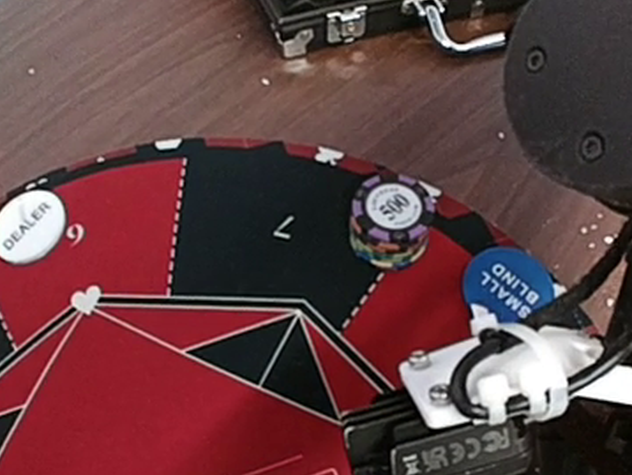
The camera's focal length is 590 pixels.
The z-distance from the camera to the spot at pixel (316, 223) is 312 millimetres.
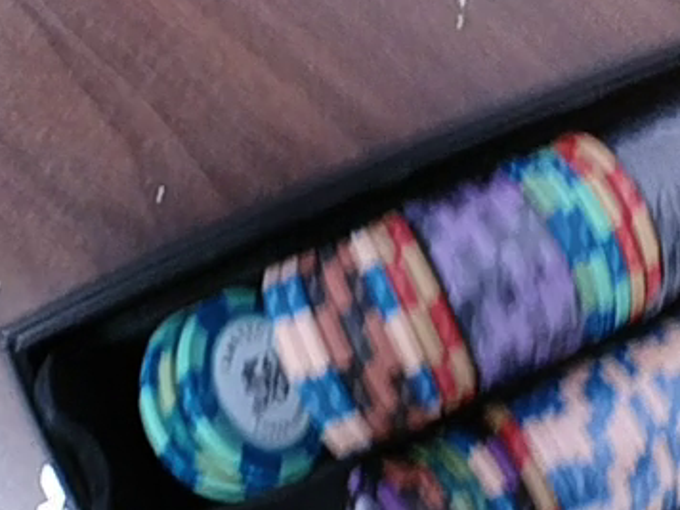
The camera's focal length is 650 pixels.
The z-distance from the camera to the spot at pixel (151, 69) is 159 millimetres.
